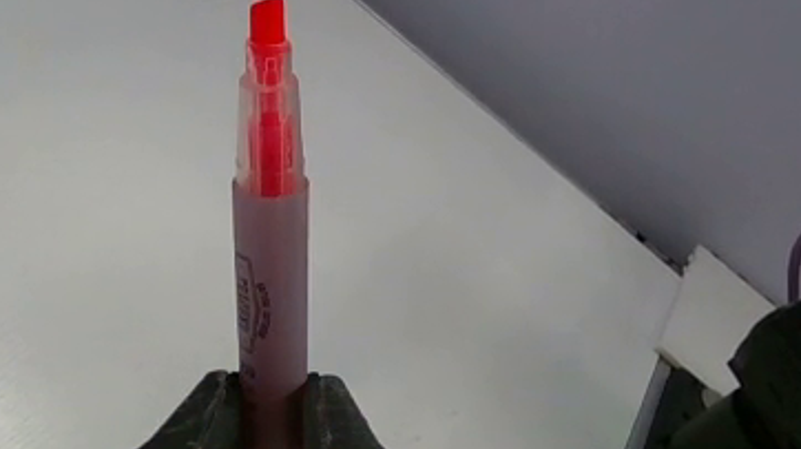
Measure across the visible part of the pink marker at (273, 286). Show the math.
Physical size ≈ 1.0 cm
Edge pixels: (237, 286), (306, 286)
Size in pixels = 306 - 237 = 69 px
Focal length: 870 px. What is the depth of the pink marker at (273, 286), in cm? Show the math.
Depth = focal length × physical size / size in pixels = 870 × 1.0 / 69 = 12.6 cm
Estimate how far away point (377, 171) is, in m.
0.576
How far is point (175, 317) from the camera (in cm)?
40.5
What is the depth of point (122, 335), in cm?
38.3
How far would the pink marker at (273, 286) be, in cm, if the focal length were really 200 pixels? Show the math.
Depth = focal length × physical size / size in pixels = 200 × 1.0 / 69 = 2.9 cm
